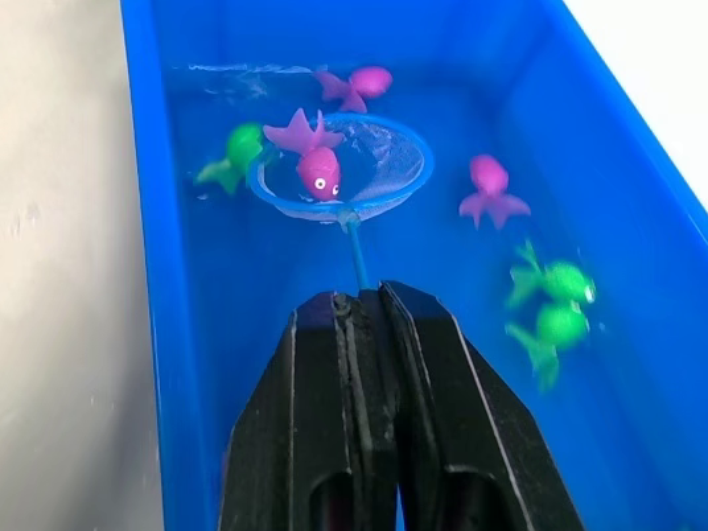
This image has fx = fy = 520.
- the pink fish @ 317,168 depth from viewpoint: 20 centimetres
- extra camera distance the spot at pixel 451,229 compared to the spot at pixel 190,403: 12 centimetres
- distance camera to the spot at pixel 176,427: 12 centimetres
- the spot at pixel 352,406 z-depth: 6 centimetres
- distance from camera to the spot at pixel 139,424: 18 centimetres
